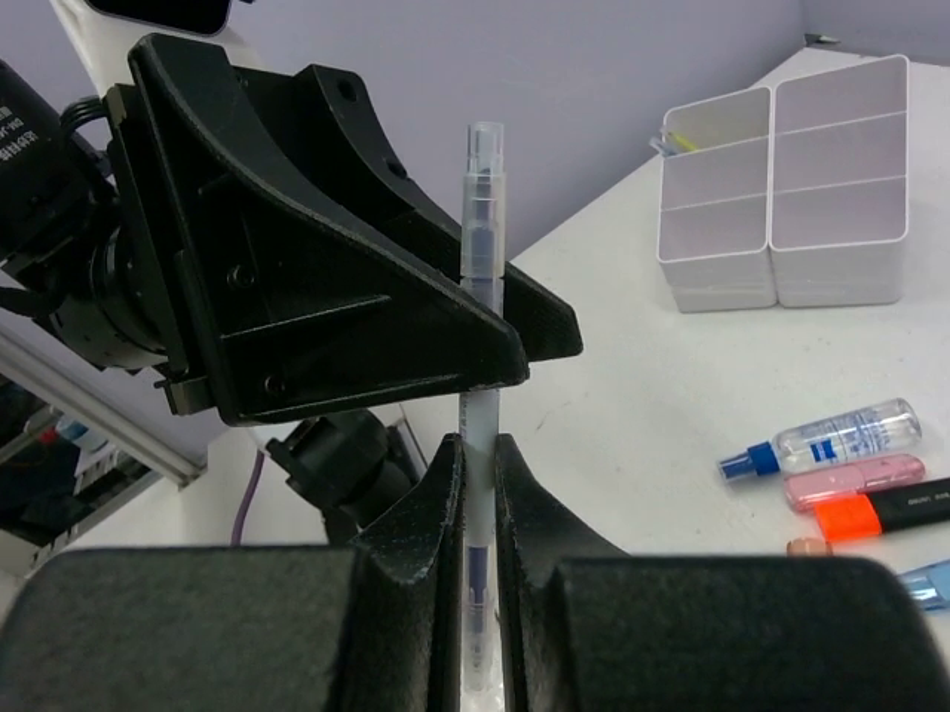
- Could you estimate how far the small blue-capped bottle at <882, 429> is from the camera (cm)? Tell me briefly.
- 38.8 centimeters.
- Is the width of the small blue-capped bottle at <882, 429> above 1 centimeter? True or false?
- true
- distance the small blue-capped bottle at <882, 429> and the pink highlighter at <882, 473>
In cm, please. Tell me briefly.
- That's roughly 3.0 centimeters.
